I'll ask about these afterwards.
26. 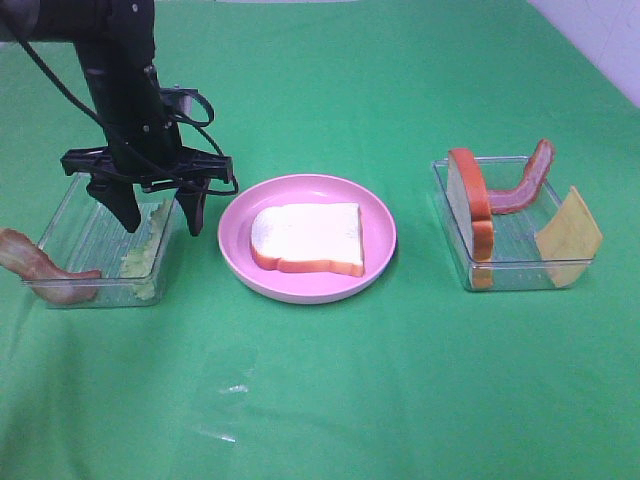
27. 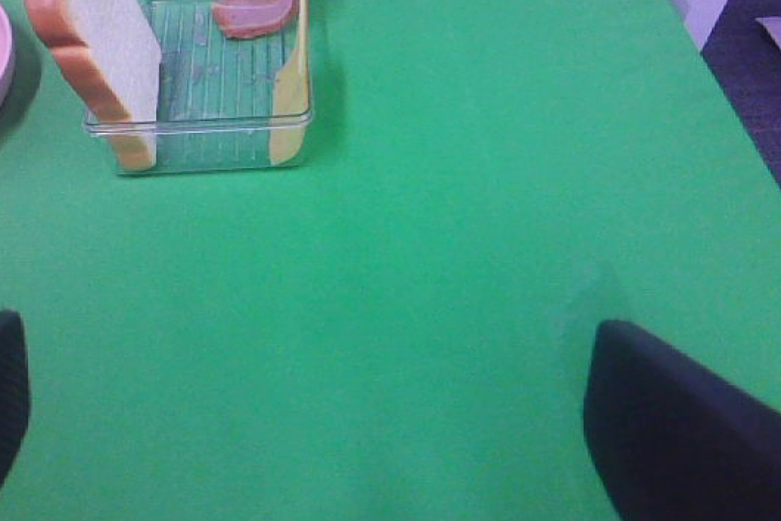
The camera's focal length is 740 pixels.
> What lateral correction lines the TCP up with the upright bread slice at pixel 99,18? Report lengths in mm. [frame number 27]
For the upright bread slice at pixel 99,18: 112 mm left.
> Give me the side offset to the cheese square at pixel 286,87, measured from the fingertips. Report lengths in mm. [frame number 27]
Probably 10 mm left.
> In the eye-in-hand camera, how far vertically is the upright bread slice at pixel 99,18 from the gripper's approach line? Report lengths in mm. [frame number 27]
Roughly 9 mm up.
